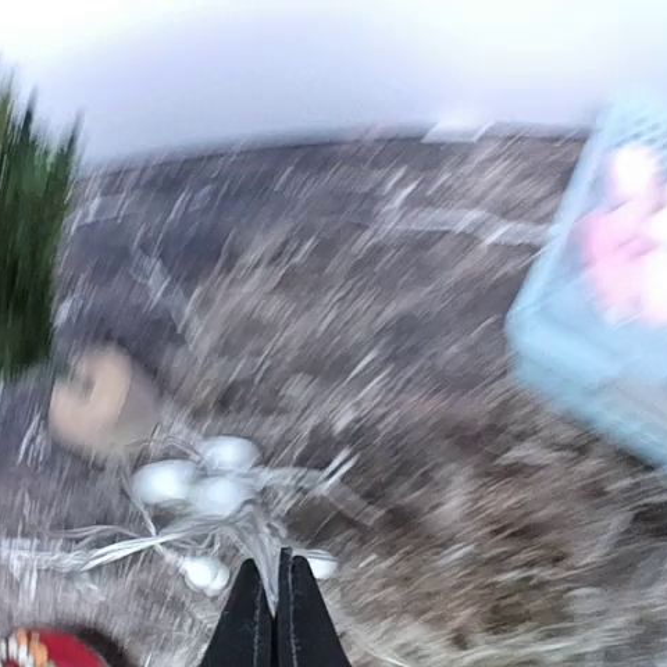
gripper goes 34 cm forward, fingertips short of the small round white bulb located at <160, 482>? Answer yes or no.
no
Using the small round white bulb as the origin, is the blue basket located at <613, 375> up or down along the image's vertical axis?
up
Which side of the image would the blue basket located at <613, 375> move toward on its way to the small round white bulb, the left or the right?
left
